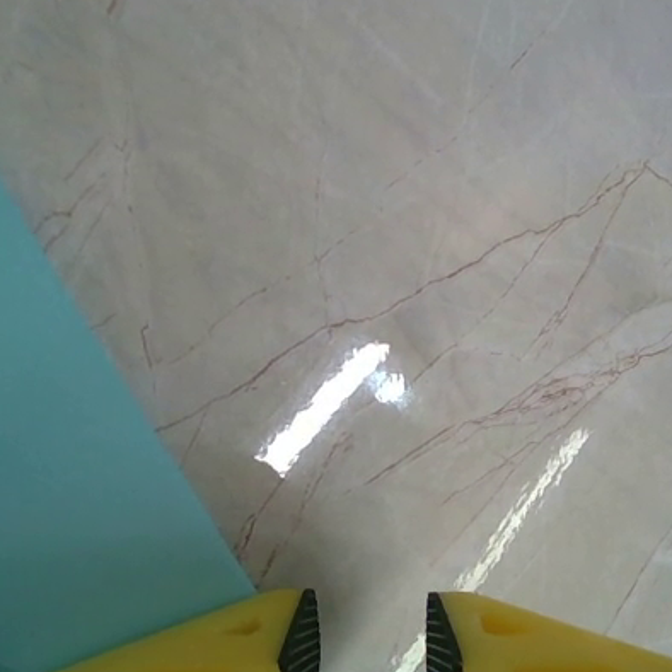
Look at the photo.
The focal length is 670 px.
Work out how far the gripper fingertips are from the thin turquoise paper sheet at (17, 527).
4.7 centimeters
